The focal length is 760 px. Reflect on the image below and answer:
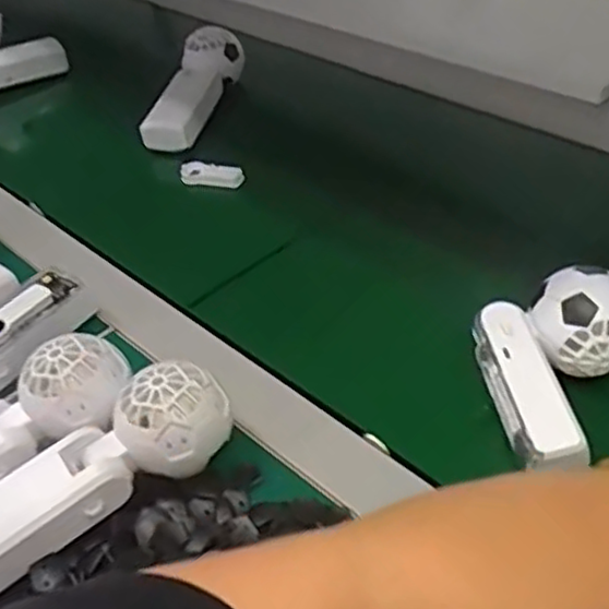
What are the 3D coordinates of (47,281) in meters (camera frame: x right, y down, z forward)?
(-0.178, -0.016, 0.530)

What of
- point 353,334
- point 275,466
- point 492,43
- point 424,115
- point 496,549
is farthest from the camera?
point 492,43

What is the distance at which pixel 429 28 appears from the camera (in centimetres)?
118.6

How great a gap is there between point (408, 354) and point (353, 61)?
37.4 centimetres

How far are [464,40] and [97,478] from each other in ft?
3.276

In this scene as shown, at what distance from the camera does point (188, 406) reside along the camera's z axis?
40.3 centimetres

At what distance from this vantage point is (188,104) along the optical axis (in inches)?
30.67

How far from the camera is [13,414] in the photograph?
0.433 m

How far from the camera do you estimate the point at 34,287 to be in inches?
20.30

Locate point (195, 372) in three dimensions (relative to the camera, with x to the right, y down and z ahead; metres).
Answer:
(-0.060, 0.038, 0.420)

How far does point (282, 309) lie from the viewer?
36.11 inches

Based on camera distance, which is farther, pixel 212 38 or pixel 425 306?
pixel 425 306

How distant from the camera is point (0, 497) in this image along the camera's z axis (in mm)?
396

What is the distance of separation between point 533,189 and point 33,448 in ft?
2.351

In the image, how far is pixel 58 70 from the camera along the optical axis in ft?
2.937

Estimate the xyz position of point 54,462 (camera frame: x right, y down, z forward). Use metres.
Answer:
(-0.132, 0.083, 0.403)

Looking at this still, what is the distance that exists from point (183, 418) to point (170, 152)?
0.400 metres

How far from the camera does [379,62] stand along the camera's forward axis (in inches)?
34.99

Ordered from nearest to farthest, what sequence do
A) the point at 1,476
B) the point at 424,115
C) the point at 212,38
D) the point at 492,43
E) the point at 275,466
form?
the point at 1,476, the point at 275,466, the point at 212,38, the point at 424,115, the point at 492,43

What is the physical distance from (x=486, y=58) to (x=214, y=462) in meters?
0.931

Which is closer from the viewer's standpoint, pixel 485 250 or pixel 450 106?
pixel 450 106

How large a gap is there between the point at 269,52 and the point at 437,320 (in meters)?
0.408

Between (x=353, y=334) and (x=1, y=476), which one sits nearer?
(x=1, y=476)
